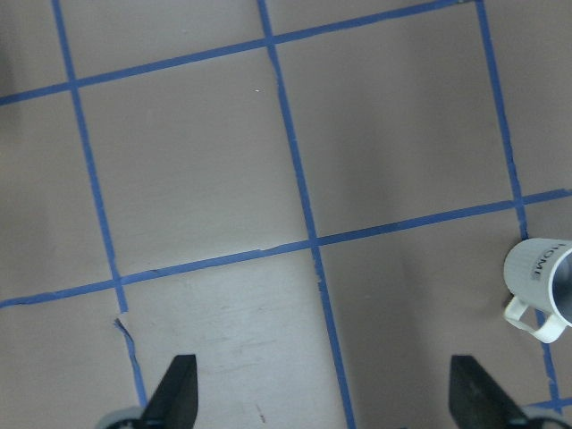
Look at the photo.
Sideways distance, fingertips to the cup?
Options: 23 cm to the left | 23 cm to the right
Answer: 23 cm to the right
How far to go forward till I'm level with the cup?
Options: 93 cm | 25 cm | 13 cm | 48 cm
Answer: 25 cm
